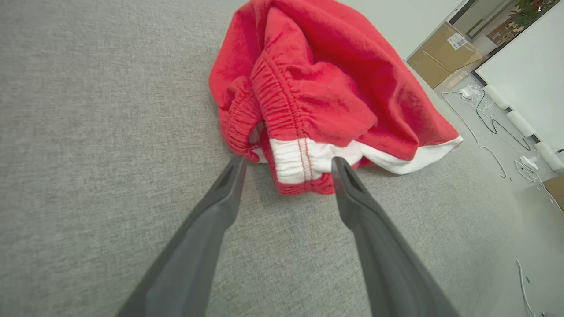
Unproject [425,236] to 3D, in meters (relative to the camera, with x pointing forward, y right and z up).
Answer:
(0.200, 0.136, -0.081)

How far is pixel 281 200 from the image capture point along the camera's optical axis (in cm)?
14.6

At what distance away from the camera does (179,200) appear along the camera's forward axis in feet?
0.387

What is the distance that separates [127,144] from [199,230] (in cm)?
8.8

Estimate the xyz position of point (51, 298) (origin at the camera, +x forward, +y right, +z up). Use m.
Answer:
(0.078, -0.092, -0.059)

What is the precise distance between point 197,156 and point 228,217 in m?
0.068

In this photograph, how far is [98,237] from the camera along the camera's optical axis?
94 millimetres

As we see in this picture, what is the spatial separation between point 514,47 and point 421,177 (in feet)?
12.539

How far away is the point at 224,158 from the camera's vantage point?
143 millimetres

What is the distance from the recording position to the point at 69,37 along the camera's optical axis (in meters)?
0.143

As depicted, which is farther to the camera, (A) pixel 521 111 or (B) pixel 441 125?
(A) pixel 521 111

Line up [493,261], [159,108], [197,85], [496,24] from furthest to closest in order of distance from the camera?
[496,24]
[493,261]
[197,85]
[159,108]

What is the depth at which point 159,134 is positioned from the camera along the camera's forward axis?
132 millimetres

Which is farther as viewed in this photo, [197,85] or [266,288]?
[197,85]

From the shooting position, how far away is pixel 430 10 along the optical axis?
2.685 feet

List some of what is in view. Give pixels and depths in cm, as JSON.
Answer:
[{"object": "gathered waistband", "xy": [272, 96], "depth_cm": 11.0}]

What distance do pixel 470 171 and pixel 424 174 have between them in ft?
0.477

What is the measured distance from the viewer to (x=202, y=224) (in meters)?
0.068
